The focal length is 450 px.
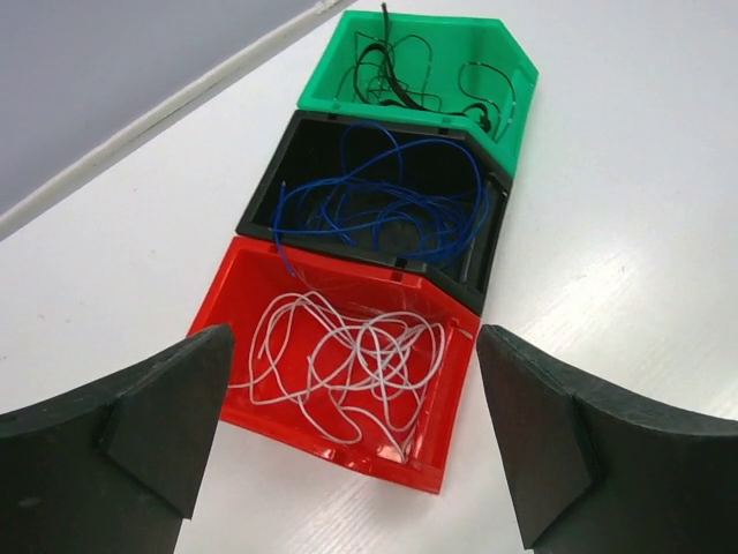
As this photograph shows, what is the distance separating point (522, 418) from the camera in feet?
0.347

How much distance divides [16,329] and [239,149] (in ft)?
0.880

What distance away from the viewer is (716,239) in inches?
13.50

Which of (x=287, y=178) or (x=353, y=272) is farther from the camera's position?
(x=287, y=178)

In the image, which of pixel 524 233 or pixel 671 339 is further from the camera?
pixel 524 233

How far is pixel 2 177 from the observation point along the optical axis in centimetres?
46.5

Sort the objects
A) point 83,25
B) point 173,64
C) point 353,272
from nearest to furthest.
point 353,272, point 83,25, point 173,64

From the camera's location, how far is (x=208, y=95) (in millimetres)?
513

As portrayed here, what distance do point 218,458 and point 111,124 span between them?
392mm

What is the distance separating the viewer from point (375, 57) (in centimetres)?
42.1

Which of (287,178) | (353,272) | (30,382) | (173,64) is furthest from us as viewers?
(173,64)

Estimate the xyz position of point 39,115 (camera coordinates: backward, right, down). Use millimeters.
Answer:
(-449, -334, -168)

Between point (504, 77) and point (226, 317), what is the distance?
12.37 inches

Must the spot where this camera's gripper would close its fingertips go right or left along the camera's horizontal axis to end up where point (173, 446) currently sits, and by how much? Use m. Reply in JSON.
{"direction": "left", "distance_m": 0.040}

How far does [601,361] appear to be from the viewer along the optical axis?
0.319 metres

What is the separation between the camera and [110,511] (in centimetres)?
7.9

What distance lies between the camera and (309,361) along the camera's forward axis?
0.327 meters

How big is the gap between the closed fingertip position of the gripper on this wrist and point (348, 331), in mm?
177

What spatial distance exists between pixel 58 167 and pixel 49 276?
0.455ft

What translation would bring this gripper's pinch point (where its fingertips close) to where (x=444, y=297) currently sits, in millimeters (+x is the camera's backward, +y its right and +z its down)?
(-145, 53, -7)

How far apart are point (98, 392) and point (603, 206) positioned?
0.385 m

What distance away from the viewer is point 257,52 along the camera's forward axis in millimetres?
531

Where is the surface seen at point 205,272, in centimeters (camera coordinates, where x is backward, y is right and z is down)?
(-40.6, -15.0, -1.0)

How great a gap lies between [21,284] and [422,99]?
0.430 m

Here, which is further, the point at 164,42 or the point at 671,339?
the point at 164,42

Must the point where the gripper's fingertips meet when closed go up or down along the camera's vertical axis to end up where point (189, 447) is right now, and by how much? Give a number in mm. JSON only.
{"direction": "down", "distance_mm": 25}

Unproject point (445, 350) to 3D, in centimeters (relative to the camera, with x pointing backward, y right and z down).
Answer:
(-29.7, 4.8, 4.4)
